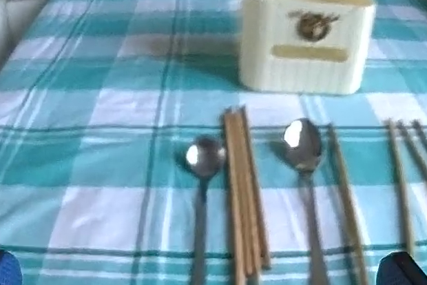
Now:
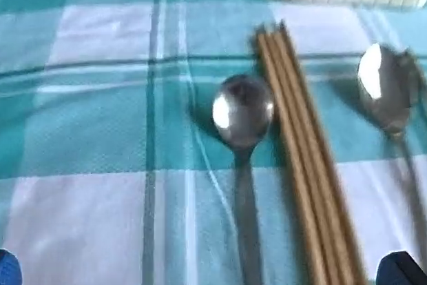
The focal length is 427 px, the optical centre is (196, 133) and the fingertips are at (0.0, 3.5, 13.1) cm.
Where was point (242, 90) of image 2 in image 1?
[206, 144]
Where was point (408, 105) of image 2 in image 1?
[318, 156]
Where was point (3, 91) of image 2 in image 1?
[59, 138]
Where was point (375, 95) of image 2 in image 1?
[293, 149]
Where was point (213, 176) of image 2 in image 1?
[184, 191]
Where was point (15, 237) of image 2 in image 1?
[63, 217]
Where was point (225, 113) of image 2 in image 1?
[194, 155]
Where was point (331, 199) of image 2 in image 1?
[253, 206]
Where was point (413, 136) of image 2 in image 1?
[319, 176]
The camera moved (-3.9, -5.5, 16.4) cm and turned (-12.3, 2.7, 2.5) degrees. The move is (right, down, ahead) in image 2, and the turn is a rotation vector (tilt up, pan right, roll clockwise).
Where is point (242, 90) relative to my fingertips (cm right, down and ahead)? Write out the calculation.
Same point in image 1: (206, 144)
Lens distortion: small
With the camera's turn undone = (206, 144) rotated by (12.3, -2.7, -2.5) degrees = (184, 51)
Disparity in x = 184 - 242 = -58 px
Pixels from centre = 184 - 196 = -12 px
Depth = (focal length · move right - pixels from centre · move ahead) / disparity = (427 · (-3.9) - (-12) · 16.4) / (-58) = (-1665.3 - (-196.8)) / (-58) = -1468.5 / (-58) = 25.3 cm
Right of the camera = (x - centre x) · depth / focal length = (242 - 196) · 25.3 / 427 = 2.7 cm
Down from the camera = (y - centre y) · depth / focal length = (90 - 133) · 25.3 / 427 = -2.5 cm
From the fingertips = (right, down, depth) - fingertips = (2.7, -2.5, 25.3) - (0.0, 3.5, 13.1) = (2.7, -6.0, 12.2) cm
Between the fingers? no
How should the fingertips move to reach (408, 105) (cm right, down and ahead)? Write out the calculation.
Same point in image 1: (318, 156)
Lens distortion: too large to triangulate
Depth by eye ≈ 25.9 cm
Right of the camera ≈ 14.2 cm
Down from the camera ≈ -1.9 cm
From the fingertips = (right, down, depth) - fingertips = (14.2, -1.9, 25.9) - (0.0, 3.5, 13.1) = (14.2, -5.4, 12.8) cm
Between the fingers? no
